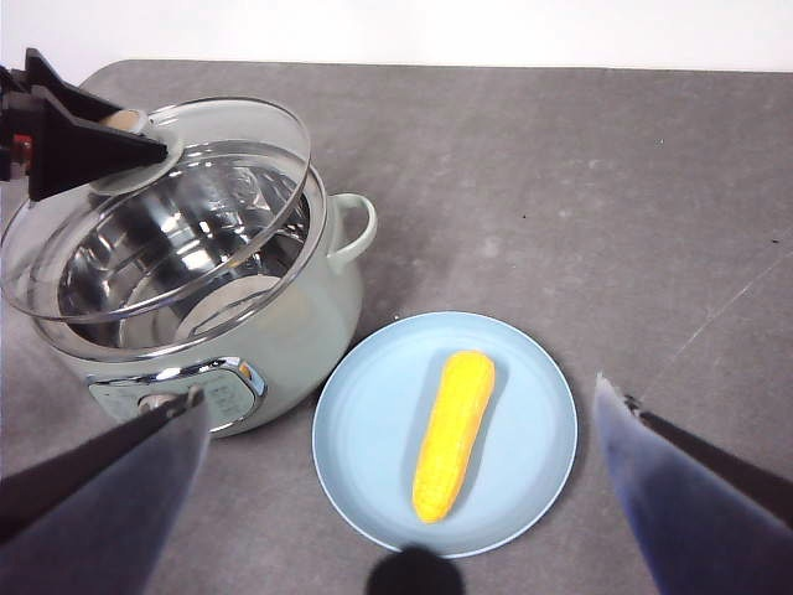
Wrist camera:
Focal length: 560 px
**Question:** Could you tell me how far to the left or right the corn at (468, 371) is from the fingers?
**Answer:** 5 cm to the right.

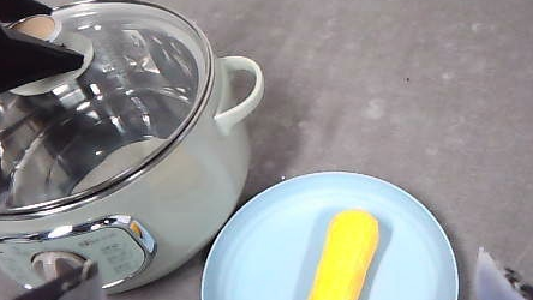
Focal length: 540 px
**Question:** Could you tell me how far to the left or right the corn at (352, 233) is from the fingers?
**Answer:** 5 cm to the right.

